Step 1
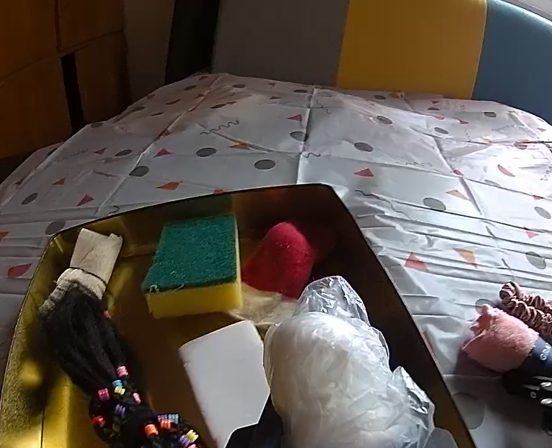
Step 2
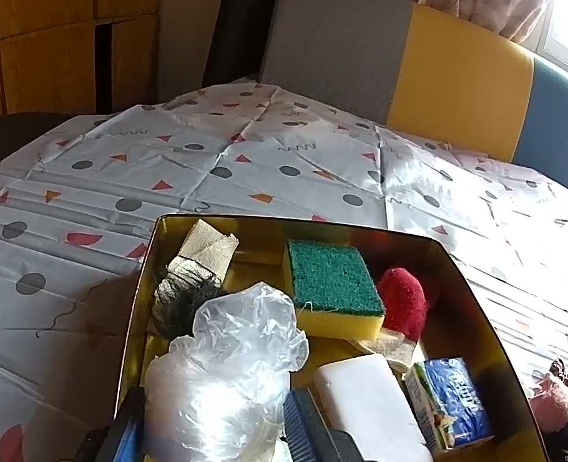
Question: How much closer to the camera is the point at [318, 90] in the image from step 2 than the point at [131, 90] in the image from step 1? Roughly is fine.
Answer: 365 millimetres

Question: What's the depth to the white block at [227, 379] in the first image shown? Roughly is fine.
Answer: about 206 millimetres

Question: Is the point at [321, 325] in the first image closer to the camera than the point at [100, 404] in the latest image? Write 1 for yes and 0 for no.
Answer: 1

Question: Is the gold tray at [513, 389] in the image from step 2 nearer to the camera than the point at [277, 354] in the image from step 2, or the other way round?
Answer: the point at [277, 354] in the image from step 2

